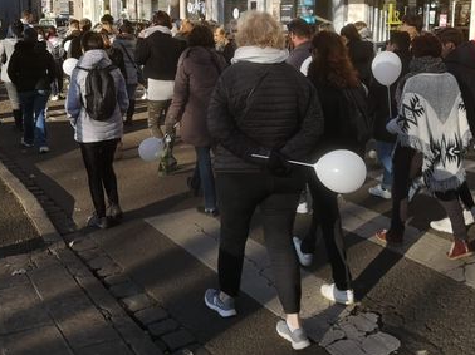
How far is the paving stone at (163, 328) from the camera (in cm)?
364.9
